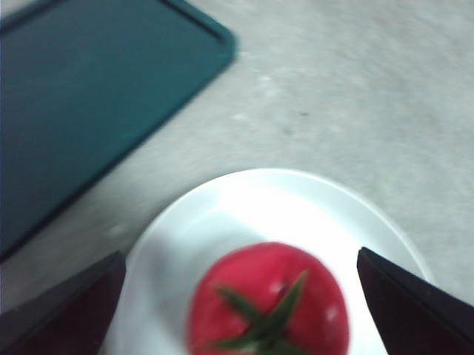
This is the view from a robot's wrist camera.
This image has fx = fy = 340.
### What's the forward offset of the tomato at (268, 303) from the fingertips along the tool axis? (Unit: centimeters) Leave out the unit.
1.6

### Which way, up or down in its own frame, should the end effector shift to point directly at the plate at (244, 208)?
down

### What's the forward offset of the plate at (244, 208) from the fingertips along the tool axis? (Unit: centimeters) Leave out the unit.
10.3

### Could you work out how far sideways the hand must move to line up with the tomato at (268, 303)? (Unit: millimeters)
11 to the right

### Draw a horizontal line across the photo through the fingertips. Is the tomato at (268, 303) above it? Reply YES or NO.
NO.

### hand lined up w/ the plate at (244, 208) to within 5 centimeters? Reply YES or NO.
YES.

